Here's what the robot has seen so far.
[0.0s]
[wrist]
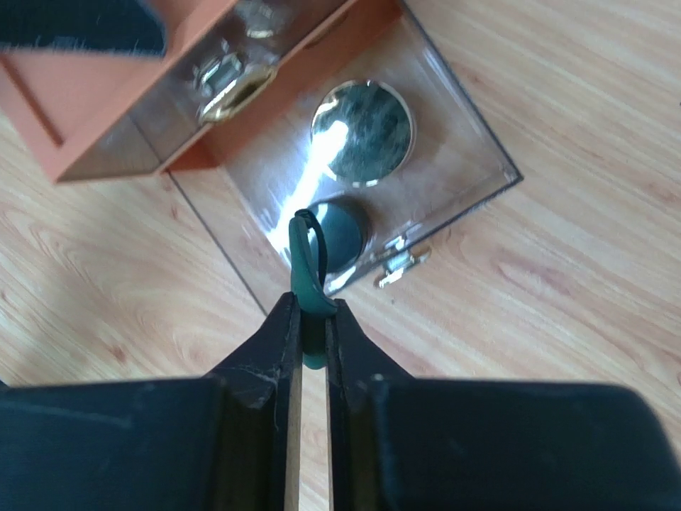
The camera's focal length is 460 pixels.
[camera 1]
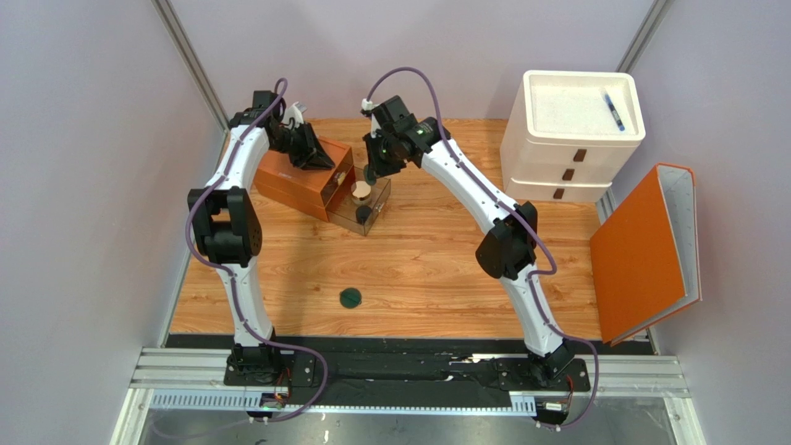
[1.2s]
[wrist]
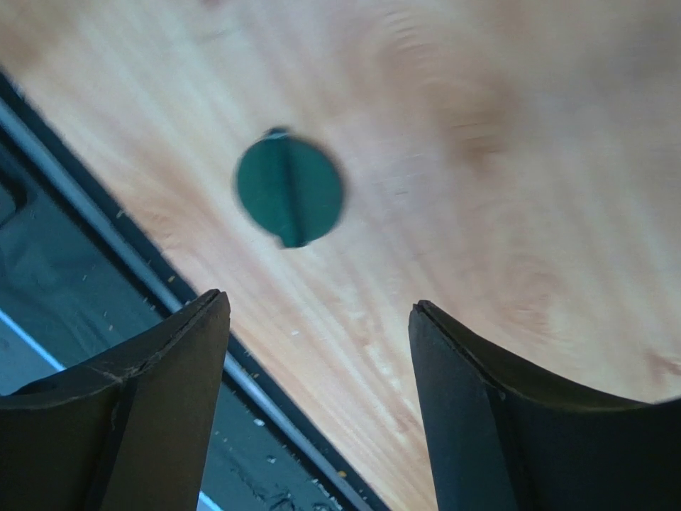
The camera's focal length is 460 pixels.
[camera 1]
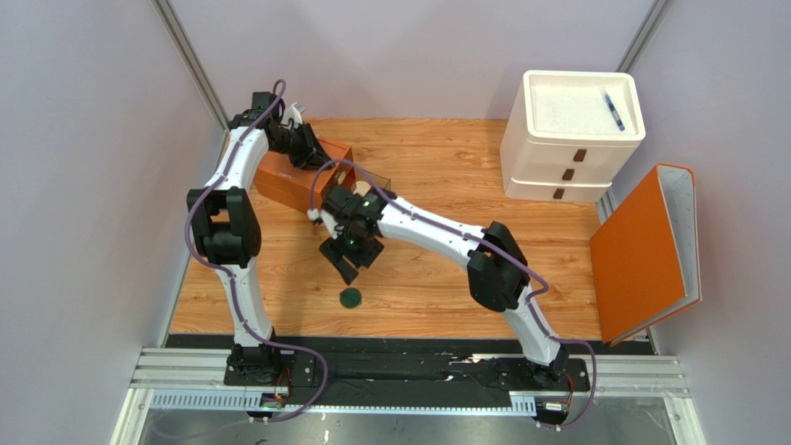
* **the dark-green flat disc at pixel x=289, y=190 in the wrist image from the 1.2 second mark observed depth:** 209 mm.
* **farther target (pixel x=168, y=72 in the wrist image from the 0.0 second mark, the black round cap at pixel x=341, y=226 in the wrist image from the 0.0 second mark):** The black round cap at pixel x=341, y=226 in the wrist image from the 0.0 second mark.
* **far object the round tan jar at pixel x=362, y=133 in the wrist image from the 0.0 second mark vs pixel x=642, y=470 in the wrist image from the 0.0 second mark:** The round tan jar at pixel x=362, y=133 in the wrist image from the 0.0 second mark.
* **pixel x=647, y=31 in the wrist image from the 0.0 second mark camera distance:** 251 mm.
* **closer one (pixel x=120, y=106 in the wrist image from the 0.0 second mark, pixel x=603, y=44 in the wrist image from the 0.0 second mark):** Pixel x=120, y=106 in the wrist image from the 0.0 second mark.
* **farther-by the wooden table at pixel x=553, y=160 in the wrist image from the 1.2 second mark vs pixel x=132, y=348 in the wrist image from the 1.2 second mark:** 85 mm.
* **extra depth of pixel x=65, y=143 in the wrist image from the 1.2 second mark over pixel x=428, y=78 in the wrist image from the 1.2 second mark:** 54 mm.
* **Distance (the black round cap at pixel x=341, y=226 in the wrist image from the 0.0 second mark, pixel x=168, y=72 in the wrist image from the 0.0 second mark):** 139 mm.
